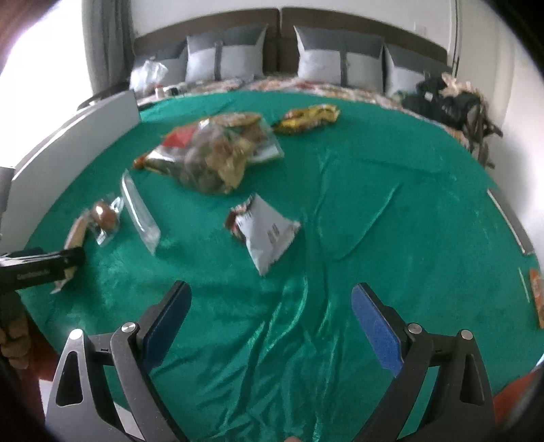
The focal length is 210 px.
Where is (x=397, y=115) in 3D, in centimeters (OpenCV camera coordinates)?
(36.7, -31.1, 45.7)

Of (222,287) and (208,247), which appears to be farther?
(208,247)

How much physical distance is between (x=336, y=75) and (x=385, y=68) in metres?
0.375

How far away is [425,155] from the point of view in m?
0.294

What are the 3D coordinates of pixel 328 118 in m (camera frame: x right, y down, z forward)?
(0.106, -0.190, 0.330)

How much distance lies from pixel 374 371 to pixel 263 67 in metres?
1.524

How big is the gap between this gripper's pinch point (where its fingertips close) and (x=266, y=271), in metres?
0.023

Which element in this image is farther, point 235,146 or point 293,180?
point 293,180

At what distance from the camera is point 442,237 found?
0.169 meters

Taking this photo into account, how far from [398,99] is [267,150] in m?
1.135

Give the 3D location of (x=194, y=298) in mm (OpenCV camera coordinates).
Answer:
(-54, 54, 139)

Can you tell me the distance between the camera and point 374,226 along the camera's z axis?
7.16 inches

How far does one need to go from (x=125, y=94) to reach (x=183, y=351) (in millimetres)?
550

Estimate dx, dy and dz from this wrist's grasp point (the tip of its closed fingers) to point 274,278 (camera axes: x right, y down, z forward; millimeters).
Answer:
(3, 4, 20)

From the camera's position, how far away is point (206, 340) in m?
0.118

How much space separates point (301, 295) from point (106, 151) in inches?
18.21

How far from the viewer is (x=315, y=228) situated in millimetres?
181

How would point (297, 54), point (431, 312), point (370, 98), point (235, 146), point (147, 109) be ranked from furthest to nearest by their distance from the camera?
1. point (297, 54)
2. point (370, 98)
3. point (147, 109)
4. point (235, 146)
5. point (431, 312)

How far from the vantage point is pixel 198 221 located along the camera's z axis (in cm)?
19.0

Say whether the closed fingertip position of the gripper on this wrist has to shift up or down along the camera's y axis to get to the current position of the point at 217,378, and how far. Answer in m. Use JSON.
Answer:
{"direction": "down", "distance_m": 0.059}

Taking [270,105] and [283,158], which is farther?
[270,105]

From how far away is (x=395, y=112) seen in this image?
1.572ft

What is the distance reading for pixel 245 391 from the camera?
0.315ft

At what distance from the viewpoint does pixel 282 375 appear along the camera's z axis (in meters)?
0.104

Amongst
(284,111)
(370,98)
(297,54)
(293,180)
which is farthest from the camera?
(297,54)

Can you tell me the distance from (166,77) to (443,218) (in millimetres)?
1642

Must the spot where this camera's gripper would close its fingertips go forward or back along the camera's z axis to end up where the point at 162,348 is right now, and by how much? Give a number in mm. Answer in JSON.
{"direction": "back", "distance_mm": 61}
